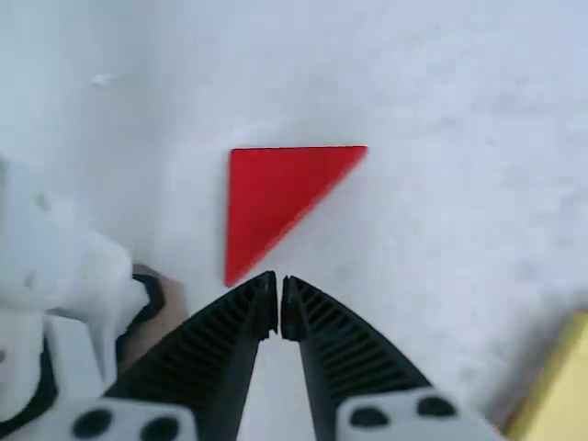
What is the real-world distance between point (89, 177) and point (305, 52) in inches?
5.81

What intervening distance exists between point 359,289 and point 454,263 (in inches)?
1.83

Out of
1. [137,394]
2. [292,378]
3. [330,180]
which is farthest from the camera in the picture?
[330,180]

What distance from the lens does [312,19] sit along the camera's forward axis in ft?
0.886

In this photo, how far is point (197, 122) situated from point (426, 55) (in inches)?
5.65

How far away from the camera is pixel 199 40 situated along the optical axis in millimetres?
268

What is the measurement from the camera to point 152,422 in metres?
0.072

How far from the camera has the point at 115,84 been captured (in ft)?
0.846

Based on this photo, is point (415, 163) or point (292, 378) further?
point (415, 163)

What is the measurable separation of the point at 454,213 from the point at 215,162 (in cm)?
12.9

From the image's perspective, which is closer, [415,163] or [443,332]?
[443,332]

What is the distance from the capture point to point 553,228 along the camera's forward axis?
20.1 centimetres

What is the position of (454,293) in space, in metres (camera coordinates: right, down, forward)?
(0.076, 0.036, 0.192)

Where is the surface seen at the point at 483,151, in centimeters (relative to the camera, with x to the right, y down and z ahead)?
(10.4, -3.4, 22.3)

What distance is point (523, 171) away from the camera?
21.7cm

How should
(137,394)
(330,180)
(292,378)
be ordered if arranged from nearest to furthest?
(137,394) → (292,378) → (330,180)

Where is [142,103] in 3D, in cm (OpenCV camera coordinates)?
(-8.7, -6.6, 25.1)

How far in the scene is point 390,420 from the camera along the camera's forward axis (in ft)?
0.239

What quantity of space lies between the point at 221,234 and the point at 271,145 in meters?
0.058

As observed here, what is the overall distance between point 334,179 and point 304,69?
0.079 metres

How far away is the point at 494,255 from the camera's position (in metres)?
0.197

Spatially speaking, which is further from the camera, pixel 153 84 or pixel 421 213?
pixel 153 84

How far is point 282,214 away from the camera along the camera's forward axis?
0.214 m
